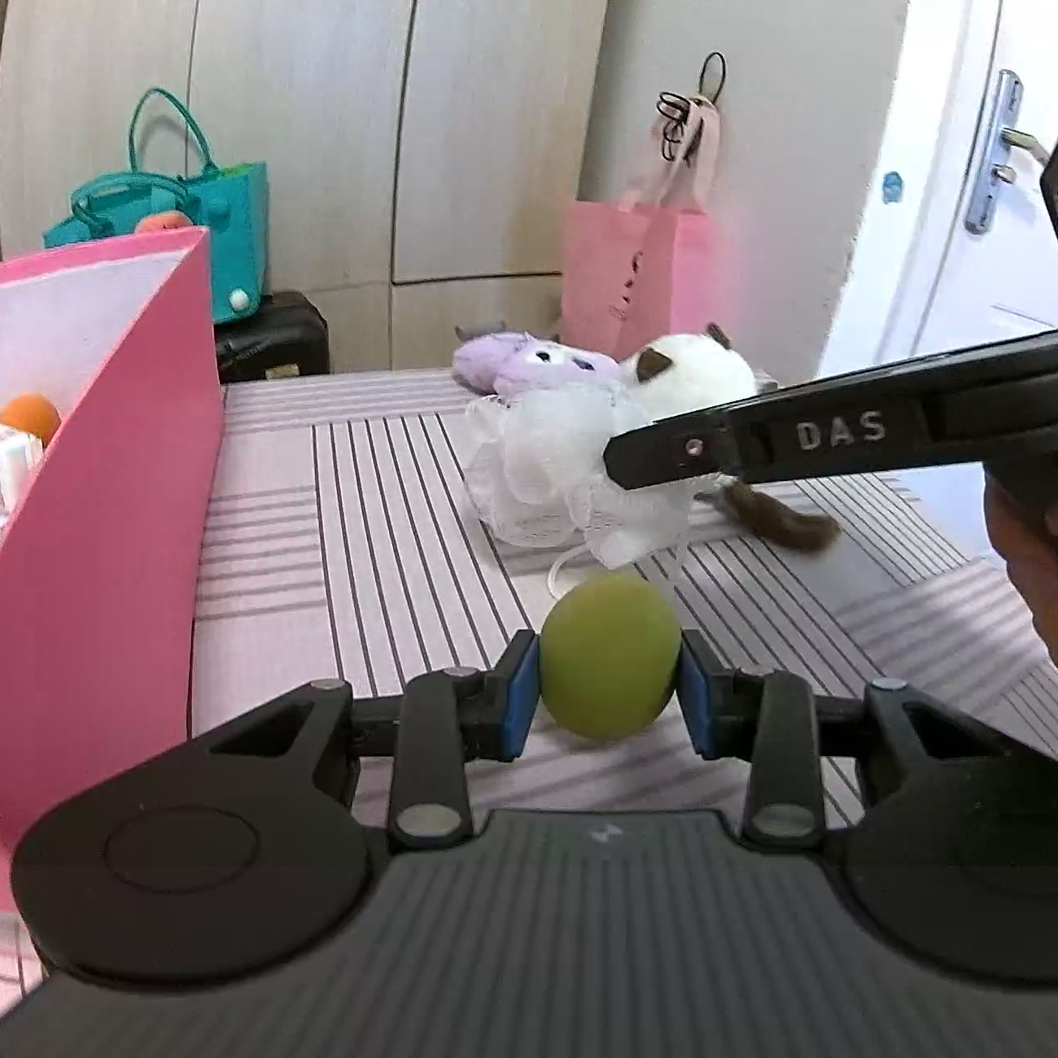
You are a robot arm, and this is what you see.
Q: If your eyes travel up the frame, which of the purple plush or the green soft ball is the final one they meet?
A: The purple plush
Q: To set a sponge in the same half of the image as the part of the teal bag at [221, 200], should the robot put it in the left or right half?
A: Left
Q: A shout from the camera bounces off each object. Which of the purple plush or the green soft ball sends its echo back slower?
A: The purple plush
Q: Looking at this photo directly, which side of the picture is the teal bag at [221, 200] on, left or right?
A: Left
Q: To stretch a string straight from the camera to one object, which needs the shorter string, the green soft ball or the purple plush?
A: The green soft ball
